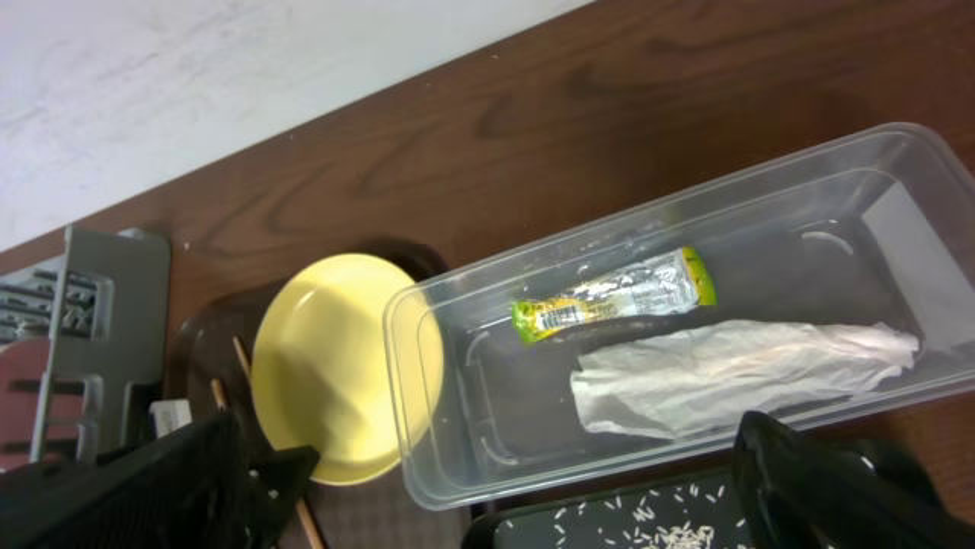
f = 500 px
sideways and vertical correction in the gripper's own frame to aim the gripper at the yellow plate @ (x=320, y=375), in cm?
Left 14.7 cm, then down 19.5 cm

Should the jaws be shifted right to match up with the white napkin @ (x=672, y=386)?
Yep

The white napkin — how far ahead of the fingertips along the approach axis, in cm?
About 18.9 cm

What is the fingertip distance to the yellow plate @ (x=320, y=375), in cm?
About 37.8 cm

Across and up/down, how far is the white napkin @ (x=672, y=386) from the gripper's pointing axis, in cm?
Right 12.1 cm, then down 12.9 cm

